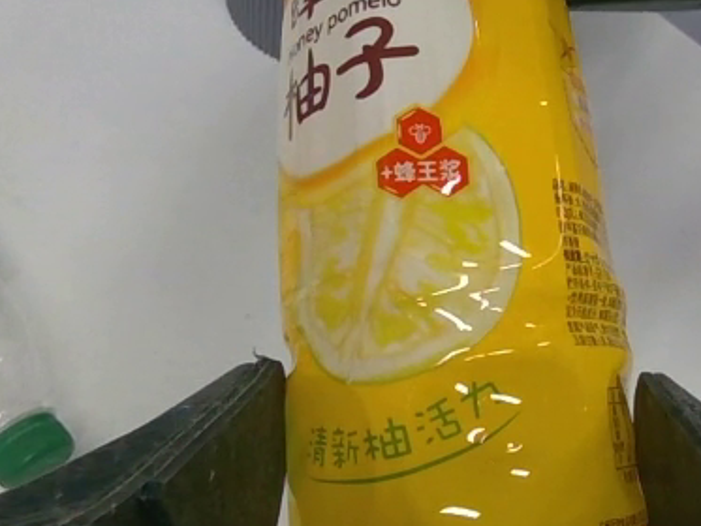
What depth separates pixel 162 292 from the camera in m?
0.438

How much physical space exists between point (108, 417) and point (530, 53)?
0.319 meters

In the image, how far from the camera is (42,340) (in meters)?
0.418

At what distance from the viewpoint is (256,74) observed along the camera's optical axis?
0.516 m

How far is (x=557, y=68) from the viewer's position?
14.4 cm

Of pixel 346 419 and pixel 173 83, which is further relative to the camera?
pixel 173 83

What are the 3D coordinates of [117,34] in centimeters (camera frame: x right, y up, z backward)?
(-13.4, 13.4, -51.4)

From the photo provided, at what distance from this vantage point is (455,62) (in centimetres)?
13.7

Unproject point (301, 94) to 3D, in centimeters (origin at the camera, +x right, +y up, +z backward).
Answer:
(-0.8, 2.9, -14.8)

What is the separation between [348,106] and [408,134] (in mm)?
12

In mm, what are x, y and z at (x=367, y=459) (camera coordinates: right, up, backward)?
(3, -30, -125)

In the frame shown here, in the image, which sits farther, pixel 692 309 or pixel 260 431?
pixel 692 309

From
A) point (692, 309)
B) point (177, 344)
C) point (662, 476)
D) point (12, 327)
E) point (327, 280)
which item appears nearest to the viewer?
point (662, 476)

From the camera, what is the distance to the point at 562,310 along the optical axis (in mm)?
126

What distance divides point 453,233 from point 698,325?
40.0cm

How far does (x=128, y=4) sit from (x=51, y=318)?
0.209 meters

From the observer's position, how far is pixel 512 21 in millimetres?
142

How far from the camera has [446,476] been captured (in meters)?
0.120

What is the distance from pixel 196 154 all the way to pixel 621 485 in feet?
1.290

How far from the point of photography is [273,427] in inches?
5.39

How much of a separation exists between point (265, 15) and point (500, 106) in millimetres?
386

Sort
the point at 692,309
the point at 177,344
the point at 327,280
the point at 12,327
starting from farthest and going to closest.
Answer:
the point at 692,309 > the point at 177,344 > the point at 12,327 > the point at 327,280

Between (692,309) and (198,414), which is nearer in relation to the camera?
(198,414)
